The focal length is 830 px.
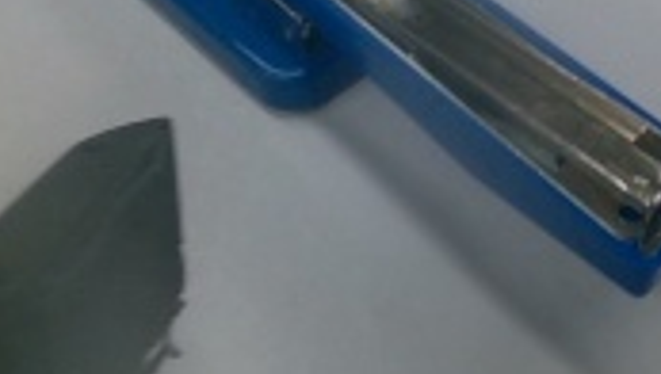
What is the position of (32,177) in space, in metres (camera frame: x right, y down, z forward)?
(-0.064, -0.002, 0.186)

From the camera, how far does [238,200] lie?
7.01 inches

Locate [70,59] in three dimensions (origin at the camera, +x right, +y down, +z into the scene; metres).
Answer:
(-0.062, -0.031, 0.204)

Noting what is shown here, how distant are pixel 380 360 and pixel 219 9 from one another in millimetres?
89

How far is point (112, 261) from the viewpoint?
7.8 centimetres

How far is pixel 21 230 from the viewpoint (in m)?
0.076

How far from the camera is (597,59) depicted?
188 millimetres

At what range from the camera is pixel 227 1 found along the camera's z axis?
0.634ft

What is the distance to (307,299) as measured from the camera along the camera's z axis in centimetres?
16.4

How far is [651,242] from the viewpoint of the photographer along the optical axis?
126 millimetres

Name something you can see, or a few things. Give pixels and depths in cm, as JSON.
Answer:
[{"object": "stapler", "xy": [361, 1], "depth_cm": 16.2}]

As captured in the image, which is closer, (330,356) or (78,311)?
(78,311)

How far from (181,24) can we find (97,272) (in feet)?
0.445

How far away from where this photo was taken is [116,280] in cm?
7.9

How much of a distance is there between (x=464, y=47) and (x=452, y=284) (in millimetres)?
46

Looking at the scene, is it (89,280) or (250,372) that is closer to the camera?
(89,280)

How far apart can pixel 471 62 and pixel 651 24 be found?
0.070m

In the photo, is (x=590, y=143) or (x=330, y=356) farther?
(x=330, y=356)
